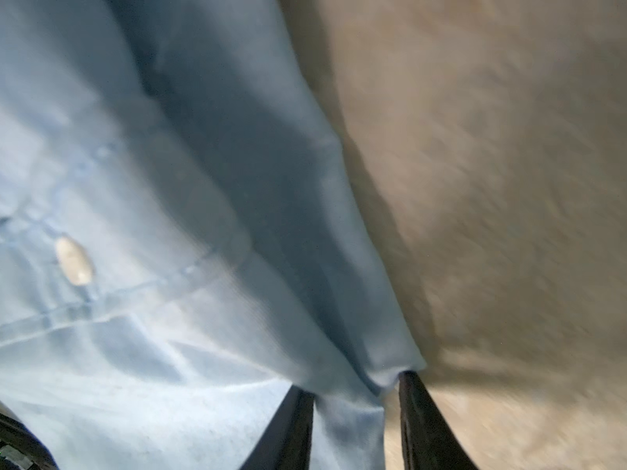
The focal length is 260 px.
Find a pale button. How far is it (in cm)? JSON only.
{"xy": [73, 260], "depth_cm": 5.9}
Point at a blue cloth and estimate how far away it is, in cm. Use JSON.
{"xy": [154, 144], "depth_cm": 4.9}
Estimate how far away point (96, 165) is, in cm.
4.7
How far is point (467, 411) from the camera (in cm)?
9.5
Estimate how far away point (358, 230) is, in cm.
6.9
